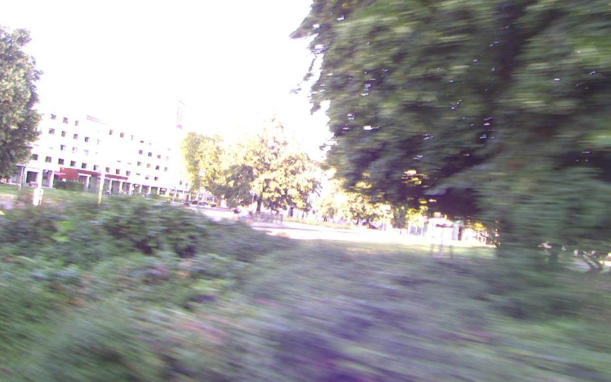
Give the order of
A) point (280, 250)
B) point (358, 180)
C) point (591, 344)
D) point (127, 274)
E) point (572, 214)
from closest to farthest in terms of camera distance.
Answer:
1. point (591, 344)
2. point (572, 214)
3. point (127, 274)
4. point (280, 250)
5. point (358, 180)

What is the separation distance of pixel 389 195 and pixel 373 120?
3706mm

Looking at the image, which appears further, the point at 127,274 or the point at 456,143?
the point at 456,143

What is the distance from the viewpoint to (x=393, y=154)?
7605 millimetres

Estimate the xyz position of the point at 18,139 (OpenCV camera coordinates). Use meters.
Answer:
(-15.86, -2.71, 25.67)

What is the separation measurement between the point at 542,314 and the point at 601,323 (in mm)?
632

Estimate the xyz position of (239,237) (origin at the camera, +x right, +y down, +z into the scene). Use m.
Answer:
(-0.91, 0.62, 6.42)

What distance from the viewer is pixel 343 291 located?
13.5 feet

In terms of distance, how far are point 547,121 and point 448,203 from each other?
6259 millimetres

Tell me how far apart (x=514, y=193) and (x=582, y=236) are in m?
0.86

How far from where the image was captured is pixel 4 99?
24.2 metres

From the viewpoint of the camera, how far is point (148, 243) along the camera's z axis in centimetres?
625

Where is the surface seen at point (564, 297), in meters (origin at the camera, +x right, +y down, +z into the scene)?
(1.94, 0.77, 3.54)

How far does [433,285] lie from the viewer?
14.7 feet

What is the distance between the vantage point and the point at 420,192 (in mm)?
11176

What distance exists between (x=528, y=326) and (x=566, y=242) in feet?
2.91

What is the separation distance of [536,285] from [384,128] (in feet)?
14.8

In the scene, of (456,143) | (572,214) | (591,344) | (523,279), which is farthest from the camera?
(456,143)

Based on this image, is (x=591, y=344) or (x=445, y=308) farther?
(x=445, y=308)

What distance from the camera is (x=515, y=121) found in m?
5.20

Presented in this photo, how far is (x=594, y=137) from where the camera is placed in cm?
423

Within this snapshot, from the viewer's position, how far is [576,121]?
4521mm

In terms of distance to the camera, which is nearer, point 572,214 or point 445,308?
point 445,308
